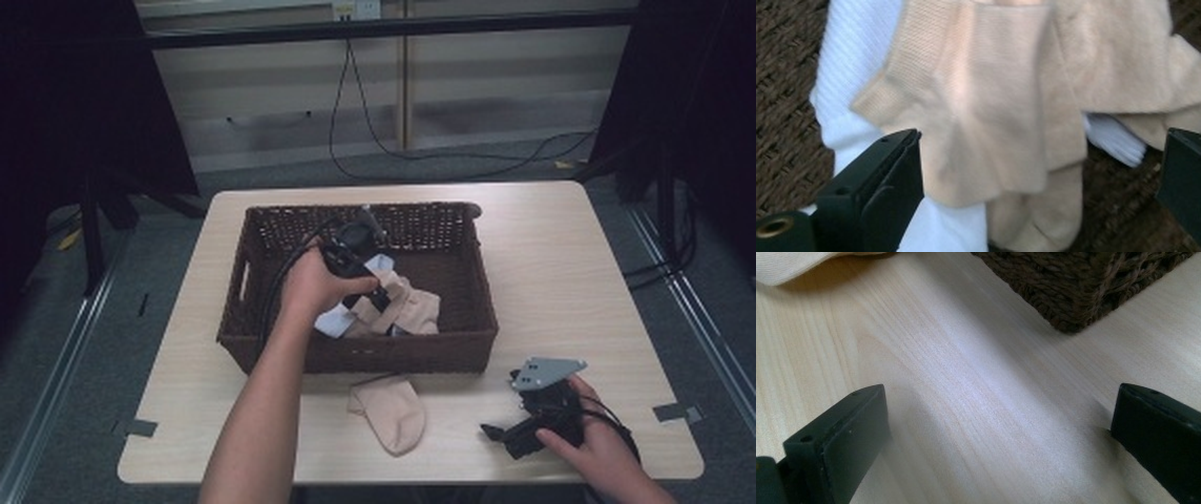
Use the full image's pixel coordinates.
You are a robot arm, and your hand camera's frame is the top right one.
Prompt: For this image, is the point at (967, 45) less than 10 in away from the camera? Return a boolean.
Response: true

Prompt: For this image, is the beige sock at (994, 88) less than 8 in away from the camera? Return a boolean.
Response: true

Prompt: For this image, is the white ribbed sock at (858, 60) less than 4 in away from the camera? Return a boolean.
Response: false

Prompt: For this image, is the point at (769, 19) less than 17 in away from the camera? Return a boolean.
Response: true

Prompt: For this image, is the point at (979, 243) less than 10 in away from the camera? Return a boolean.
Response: true

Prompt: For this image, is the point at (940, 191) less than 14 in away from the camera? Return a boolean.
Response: true

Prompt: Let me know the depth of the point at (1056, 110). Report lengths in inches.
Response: 6.3

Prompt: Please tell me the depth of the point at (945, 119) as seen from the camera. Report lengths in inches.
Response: 5.6

